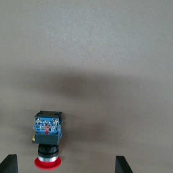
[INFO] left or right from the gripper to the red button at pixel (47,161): Left
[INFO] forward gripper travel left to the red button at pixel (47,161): 0.065 m
